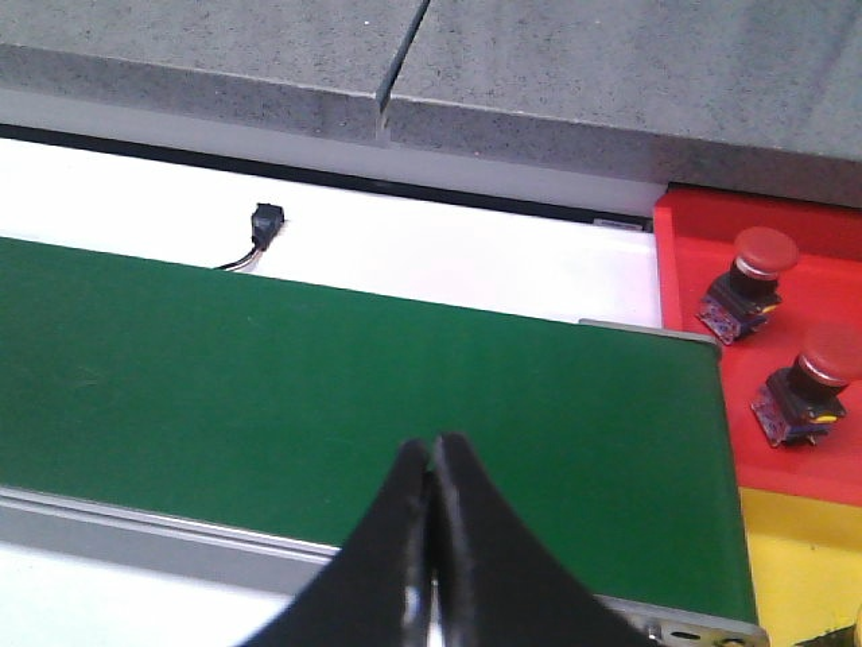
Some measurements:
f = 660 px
what sideways move puts the gripper in line with the green conveyor belt?
A) left: 13.1 centimetres B) right: 13.1 centimetres

A)

left or right to line up w/ the red button located at (x=764, y=248)?
A) right B) left

A)

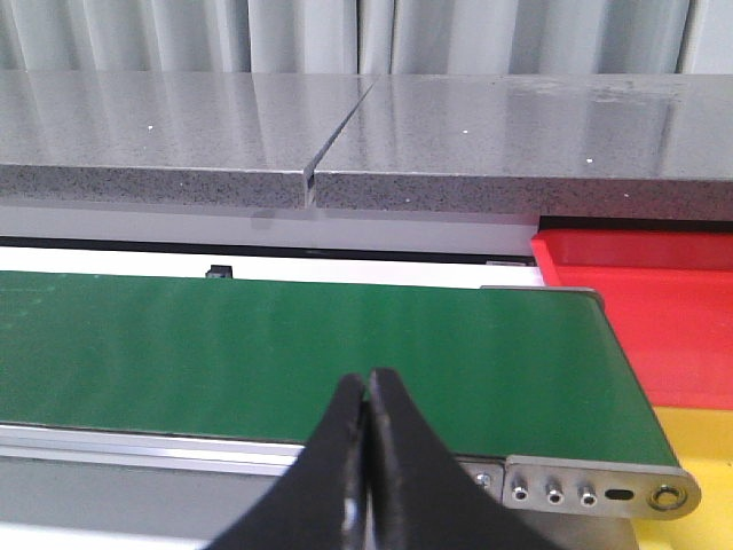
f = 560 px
what sideways move puts the gripper in line with the green conveyor belt?
A) left: 7.4 centimetres B) right: 7.4 centimetres

B)

left or right to line up w/ the yellow tray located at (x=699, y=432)?
A) right B) left

A)

